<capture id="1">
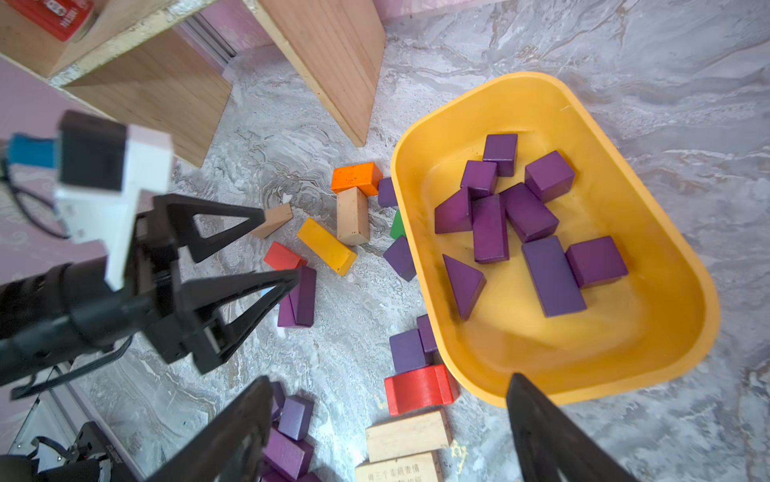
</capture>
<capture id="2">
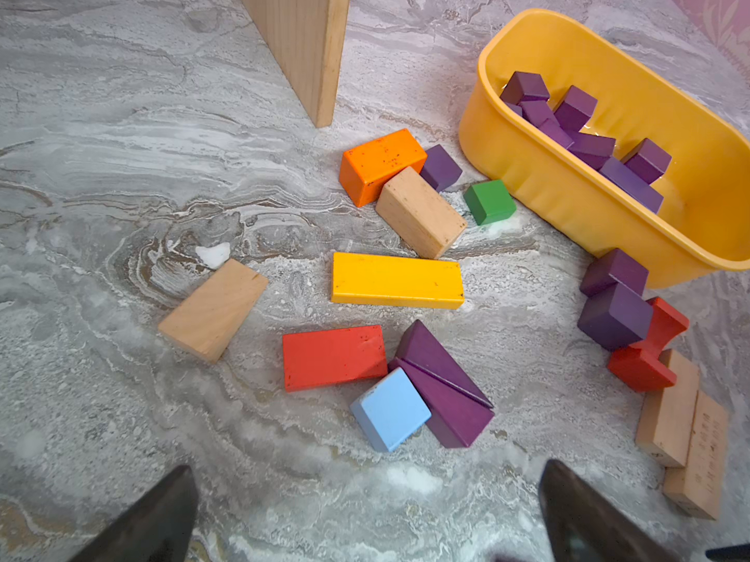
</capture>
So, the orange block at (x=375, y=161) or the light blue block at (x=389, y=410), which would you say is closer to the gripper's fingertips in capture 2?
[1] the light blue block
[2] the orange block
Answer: [1] the light blue block
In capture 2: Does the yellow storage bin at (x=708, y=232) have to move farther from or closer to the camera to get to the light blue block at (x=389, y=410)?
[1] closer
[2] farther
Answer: [1] closer
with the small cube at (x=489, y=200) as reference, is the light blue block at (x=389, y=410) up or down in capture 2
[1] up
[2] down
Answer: [2] down
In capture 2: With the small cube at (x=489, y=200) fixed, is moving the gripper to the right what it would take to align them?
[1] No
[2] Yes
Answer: [2] Yes
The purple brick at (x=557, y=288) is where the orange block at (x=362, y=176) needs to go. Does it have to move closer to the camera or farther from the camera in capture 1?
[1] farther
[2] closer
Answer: [2] closer
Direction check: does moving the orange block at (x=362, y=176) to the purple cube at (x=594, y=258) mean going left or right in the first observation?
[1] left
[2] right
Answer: [2] right
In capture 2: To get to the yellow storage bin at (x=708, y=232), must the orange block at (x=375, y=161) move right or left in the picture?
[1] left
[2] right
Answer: [2] right
